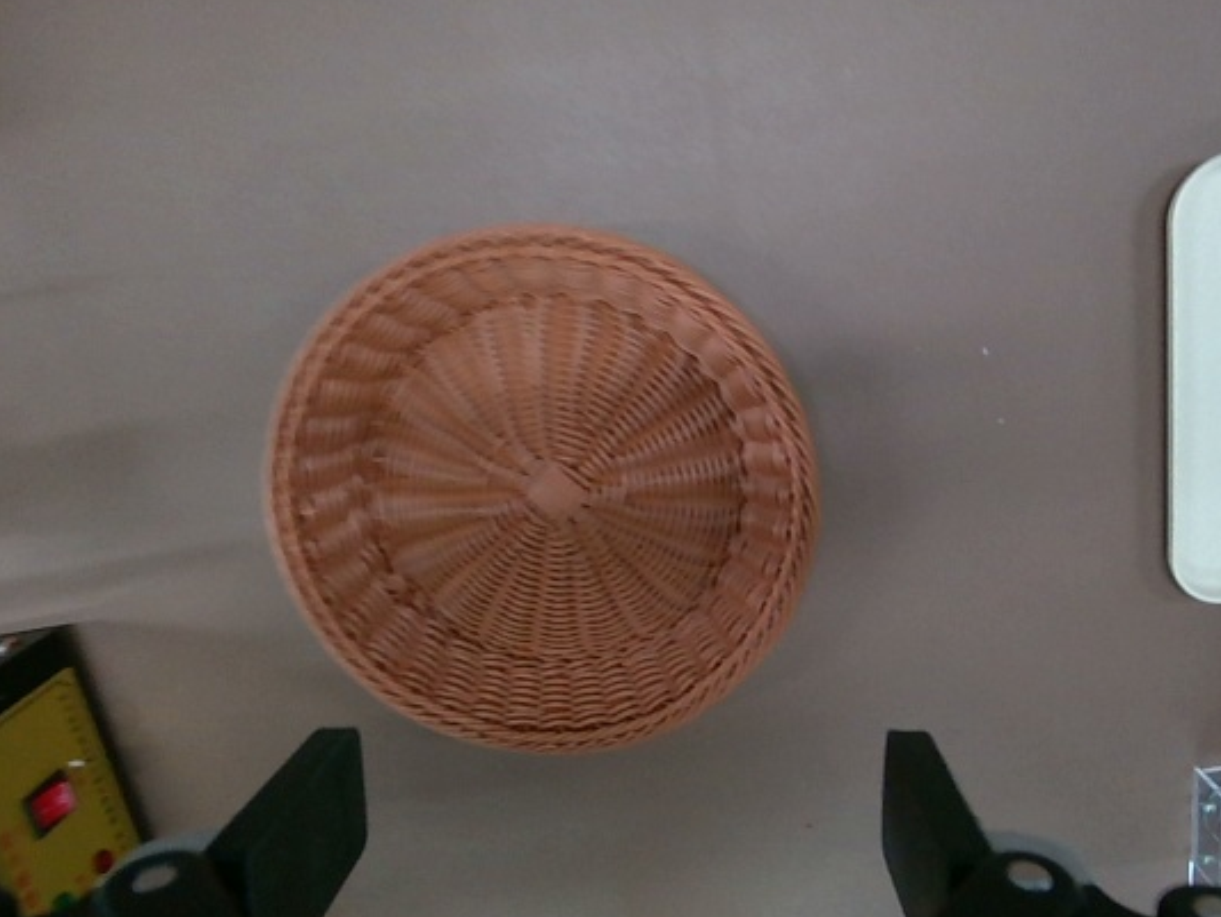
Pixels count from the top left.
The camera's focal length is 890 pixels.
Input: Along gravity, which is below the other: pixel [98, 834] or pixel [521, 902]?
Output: pixel [521, 902]
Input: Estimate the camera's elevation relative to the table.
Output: roughly 50.5 cm
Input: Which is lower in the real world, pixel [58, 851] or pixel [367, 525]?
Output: pixel [367, 525]
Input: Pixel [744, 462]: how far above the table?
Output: roughly 2.0 cm
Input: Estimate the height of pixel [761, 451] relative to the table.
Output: roughly 3.3 cm
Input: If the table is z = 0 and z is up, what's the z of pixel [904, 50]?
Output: roughly 0.0 cm
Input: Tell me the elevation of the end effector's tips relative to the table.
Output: roughly 36.0 cm
